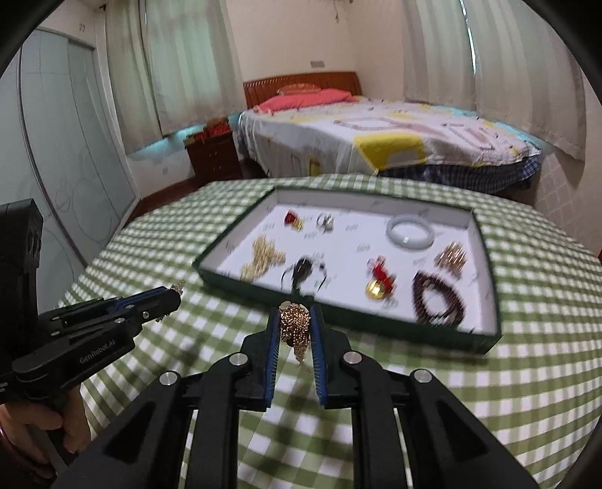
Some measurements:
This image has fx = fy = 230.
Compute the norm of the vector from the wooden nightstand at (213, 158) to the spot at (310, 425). 2201 millimeters.
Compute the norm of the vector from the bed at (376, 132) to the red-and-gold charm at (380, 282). 492 millimeters.
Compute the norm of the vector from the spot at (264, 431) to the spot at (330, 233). 251 millimeters.
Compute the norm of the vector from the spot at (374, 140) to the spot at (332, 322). 461 millimeters.
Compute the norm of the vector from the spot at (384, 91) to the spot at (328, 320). 2621 millimeters.
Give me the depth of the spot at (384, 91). 1838 millimeters.
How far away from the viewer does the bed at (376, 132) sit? 525 millimeters.
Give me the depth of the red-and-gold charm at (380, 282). 223 millimeters.
